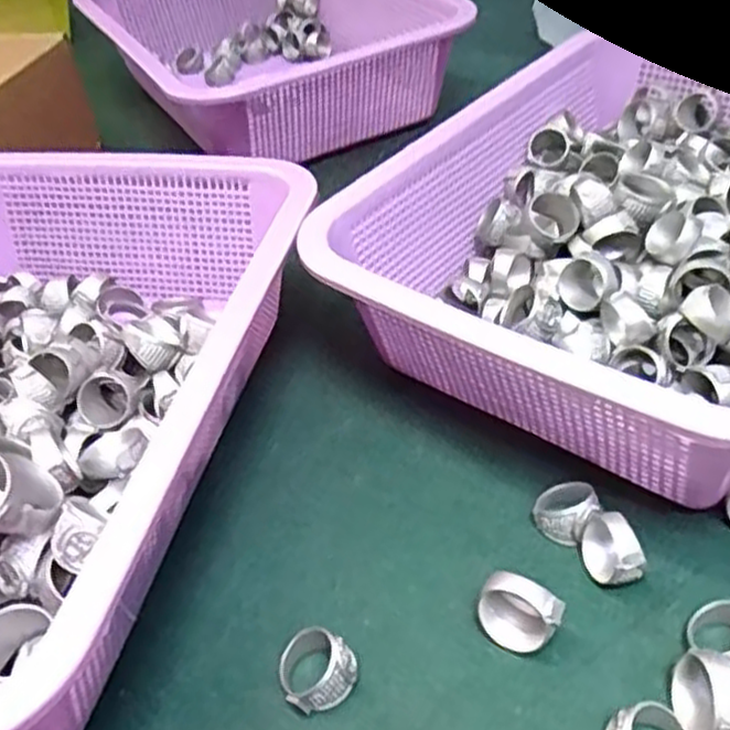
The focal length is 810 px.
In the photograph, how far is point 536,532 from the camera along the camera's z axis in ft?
1.053

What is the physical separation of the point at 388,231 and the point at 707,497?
7.29 inches

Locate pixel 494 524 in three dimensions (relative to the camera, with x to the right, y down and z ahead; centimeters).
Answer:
(5.2, 6.4, 32.7)

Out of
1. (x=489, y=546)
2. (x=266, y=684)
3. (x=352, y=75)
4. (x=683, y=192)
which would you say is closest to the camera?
(x=266, y=684)

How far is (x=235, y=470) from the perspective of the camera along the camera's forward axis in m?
0.362

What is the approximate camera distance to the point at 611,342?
0.356 m

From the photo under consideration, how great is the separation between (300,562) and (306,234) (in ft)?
0.460

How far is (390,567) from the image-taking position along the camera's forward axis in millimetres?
317

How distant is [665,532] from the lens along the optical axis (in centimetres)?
31.9

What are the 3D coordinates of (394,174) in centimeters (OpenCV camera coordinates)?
(1.4, -9.3, 39.3)

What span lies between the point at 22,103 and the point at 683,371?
1.481 ft

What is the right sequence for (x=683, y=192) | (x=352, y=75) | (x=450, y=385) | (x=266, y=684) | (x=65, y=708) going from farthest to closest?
(x=352, y=75) → (x=683, y=192) → (x=450, y=385) → (x=266, y=684) → (x=65, y=708)

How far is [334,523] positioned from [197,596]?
0.199ft

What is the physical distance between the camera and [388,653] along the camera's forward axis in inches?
11.41

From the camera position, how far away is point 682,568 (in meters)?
0.305

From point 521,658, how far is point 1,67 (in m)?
0.474

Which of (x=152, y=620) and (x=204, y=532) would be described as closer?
(x=152, y=620)

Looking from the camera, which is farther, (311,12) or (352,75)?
(311,12)

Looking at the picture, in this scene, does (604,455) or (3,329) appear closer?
(604,455)

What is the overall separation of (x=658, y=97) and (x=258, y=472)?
320 mm

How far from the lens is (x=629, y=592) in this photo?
298mm

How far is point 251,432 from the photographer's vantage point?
379 mm

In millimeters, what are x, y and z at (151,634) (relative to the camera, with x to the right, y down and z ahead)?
(-79, 99, 302)
